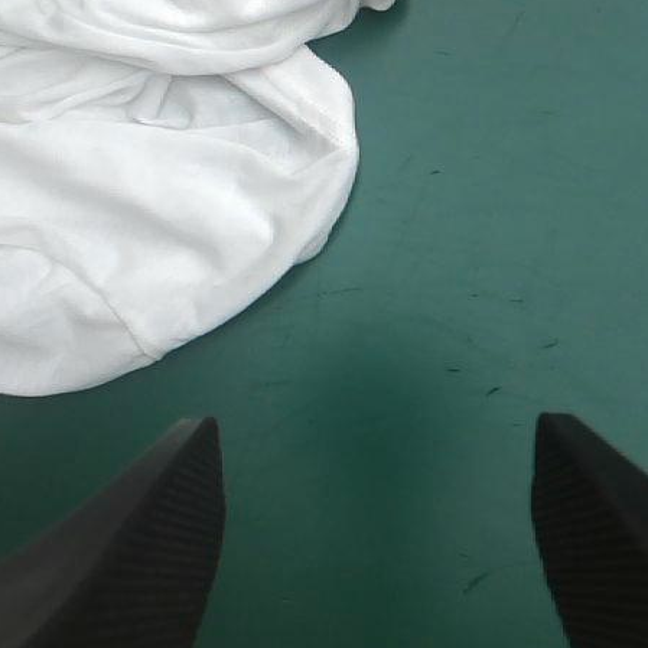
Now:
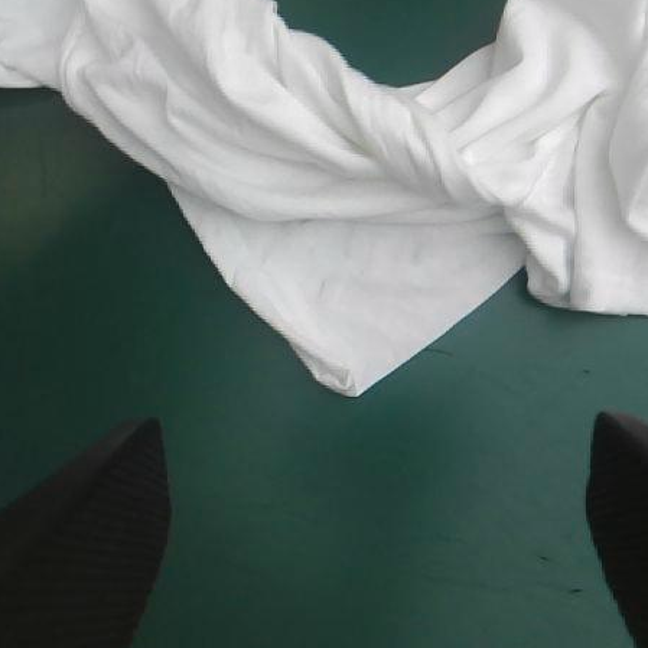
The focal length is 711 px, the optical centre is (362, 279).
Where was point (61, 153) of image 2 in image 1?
out of view
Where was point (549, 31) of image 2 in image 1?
out of view
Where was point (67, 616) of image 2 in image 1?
on the gripper
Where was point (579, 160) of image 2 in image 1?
out of view
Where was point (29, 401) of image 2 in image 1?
out of view
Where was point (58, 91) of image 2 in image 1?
out of view
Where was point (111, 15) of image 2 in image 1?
out of view
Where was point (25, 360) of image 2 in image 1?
out of view
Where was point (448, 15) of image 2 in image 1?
out of view
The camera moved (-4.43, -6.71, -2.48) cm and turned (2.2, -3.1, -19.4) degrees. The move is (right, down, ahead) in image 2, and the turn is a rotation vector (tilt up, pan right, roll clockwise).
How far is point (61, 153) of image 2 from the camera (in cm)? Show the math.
Same point in image 1: out of view, so can't triangulate
Estimated depth ~ 37.2 cm
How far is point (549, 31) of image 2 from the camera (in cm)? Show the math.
Same point in image 1: out of view, so can't triangulate
Estimated depth ~ 37.3 cm
